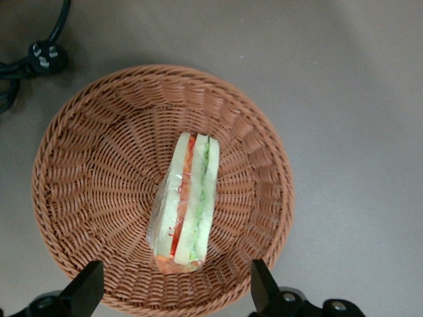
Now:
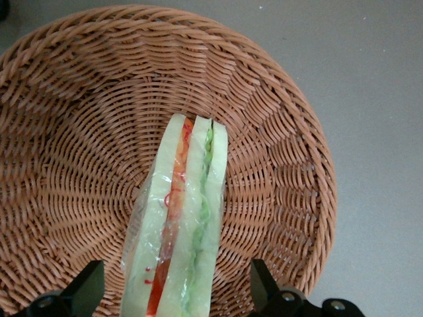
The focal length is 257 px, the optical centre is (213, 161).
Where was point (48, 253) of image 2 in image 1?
[92, 233]
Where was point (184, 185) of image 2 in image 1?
[190, 180]
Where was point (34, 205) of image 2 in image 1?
[82, 198]
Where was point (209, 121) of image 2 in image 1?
[206, 137]
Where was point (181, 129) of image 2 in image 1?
[187, 143]
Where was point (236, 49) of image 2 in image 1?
[223, 91]
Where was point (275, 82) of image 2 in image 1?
[249, 112]
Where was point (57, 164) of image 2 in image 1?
[99, 168]
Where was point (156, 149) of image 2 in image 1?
[170, 157]
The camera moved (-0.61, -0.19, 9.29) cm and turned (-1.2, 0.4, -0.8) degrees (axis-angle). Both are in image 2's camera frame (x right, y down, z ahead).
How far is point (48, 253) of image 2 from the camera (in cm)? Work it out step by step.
In image 1: (92, 233)
Lens distortion: small
With the camera's turn undone = (92, 233) rotated by (1.2, -0.4, 0.8) degrees = (90, 226)
Disparity in x = 90 − 48 = 42 px
Pixels from centre = 90 − 213 = -123 px
Depth = (focal length × move right − pixels from centre × move ahead) ÷ disparity = (257 × (-0.61) − (-123) × 9.29) ÷ 42 = (-156.77 − (-1142.67)) ÷ 42 = 985.9 ÷ 42 = 23.5 cm
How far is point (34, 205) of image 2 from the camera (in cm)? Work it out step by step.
In image 1: (82, 198)
Lens distortion: small
With the camera's turn undone = (82, 198) rotated by (1.2, -0.4, 0.8) degrees = (80, 191)
Disparity in x = 80 − 34 = 46 px
Pixels from centre = 80 − 213 = -133 px
Depth = (focal length × move right − pixels from centre × move ahead) ÷ disparity = (257 × (-0.61) − (-133) × 9.29) ÷ 46 = (-156.77 − (-1235.57)) ÷ 46 = 1078.8 ÷ 46 = 23.5 cm
